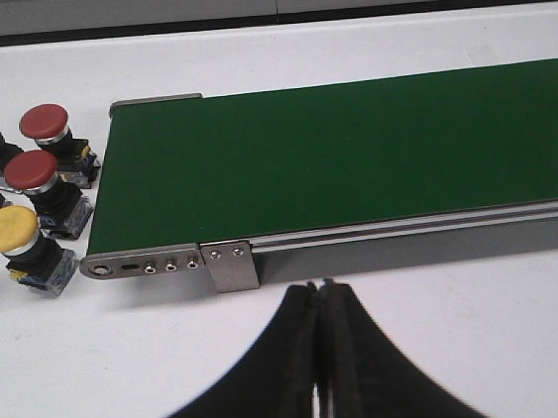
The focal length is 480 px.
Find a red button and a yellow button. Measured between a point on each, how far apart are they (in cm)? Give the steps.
Red button: at (43, 122), depth ≈ 40.2 cm
Yellow button: at (18, 221), depth ≈ 34.3 cm
Gap in the image plane ≈ 8.1 cm
Depth gap = 40.2 − 34.3 = 5.9 cm
Total distance = √(gap in the image plane² + depth gap²) = √(8.1² + 5.9²) = 10.0 cm
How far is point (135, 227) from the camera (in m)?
0.34
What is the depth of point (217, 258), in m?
0.34
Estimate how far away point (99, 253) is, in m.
0.33
